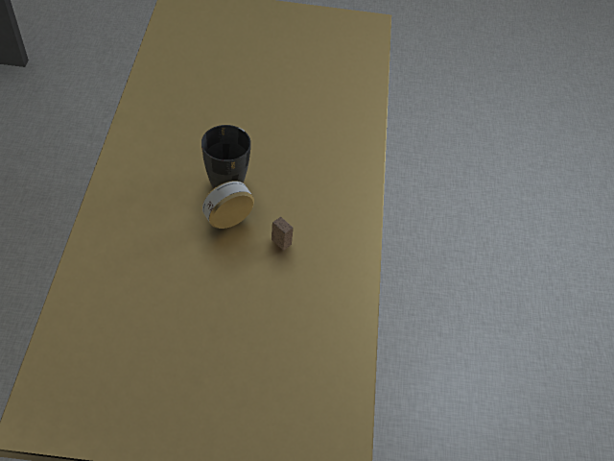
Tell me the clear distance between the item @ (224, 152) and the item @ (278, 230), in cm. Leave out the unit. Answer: 11.1
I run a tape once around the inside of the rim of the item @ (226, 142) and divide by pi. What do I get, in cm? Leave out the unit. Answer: 8.1
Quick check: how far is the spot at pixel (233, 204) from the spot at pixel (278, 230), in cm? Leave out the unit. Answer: 8.7
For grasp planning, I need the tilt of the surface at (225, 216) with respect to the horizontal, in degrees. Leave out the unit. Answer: 90
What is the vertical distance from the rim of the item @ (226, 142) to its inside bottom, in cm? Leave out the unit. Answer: 9.8
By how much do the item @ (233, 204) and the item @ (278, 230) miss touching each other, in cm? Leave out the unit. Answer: 5.4
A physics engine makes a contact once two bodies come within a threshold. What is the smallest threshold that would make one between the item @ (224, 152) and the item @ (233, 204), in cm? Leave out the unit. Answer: 2.4
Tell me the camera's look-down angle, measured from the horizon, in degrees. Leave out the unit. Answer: 53
